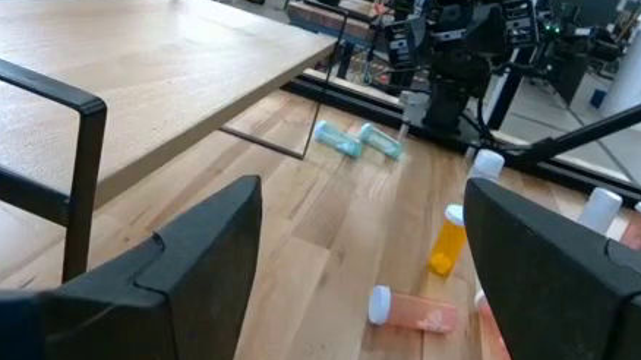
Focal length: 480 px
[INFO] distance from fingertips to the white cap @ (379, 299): 0.26 meters.
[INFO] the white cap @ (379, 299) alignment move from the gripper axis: Right: 0.03 meters / down: 0.18 meters.
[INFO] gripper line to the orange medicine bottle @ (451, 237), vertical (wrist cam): Down: 0.18 meters.
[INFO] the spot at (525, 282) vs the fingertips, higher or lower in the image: Lower.
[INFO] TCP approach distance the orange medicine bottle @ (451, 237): 0.26 meters.
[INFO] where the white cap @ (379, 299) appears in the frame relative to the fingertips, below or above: Below.
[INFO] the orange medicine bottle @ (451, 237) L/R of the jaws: Right.
